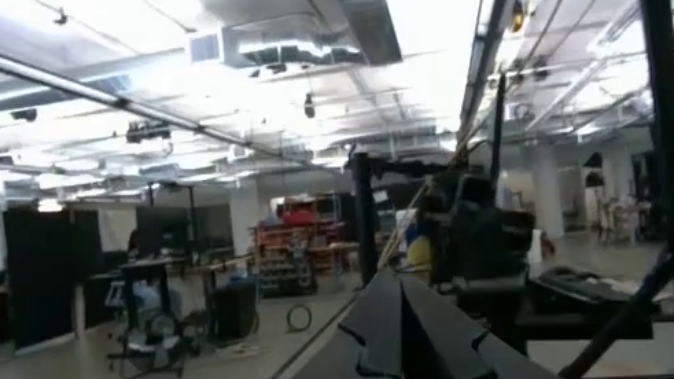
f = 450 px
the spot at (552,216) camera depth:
4.2 meters
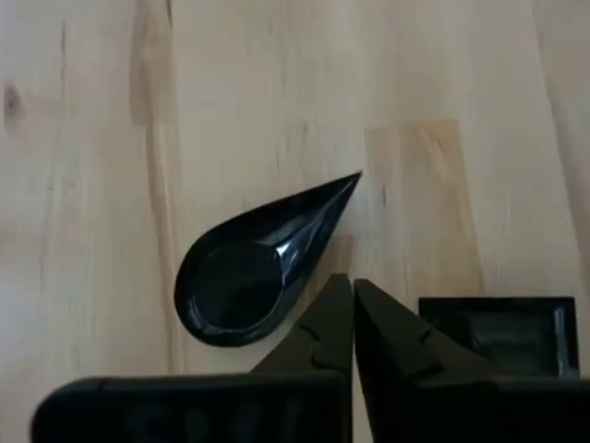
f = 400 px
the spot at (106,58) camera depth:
0.2 meters
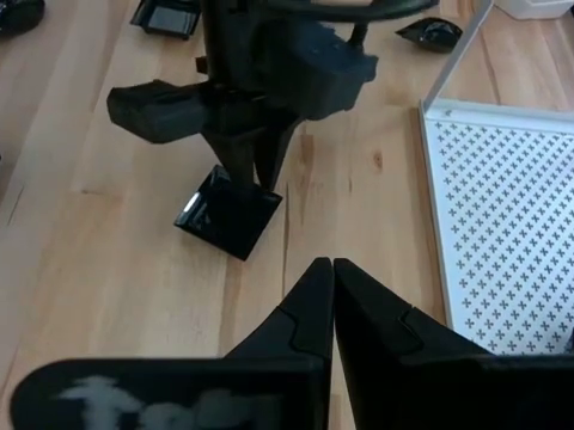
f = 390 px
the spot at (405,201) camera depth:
0.3 meters
